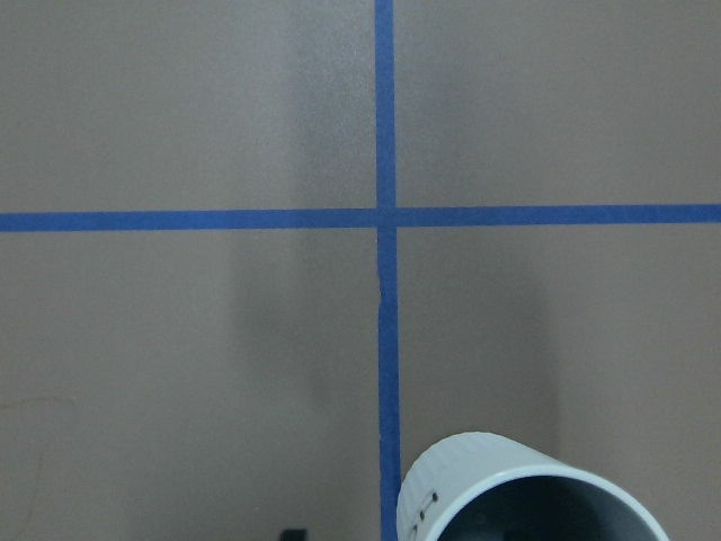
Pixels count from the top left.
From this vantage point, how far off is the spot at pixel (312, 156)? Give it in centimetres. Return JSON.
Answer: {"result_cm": 27.2}
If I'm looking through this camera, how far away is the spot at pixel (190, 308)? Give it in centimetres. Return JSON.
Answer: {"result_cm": 26.1}
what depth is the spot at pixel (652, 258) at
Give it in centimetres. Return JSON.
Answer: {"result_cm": 26.5}
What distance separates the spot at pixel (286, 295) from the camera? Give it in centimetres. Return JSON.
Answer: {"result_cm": 26.2}
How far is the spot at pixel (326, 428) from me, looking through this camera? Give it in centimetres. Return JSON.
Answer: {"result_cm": 25.3}
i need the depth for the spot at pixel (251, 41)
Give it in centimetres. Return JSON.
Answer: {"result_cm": 28.0}
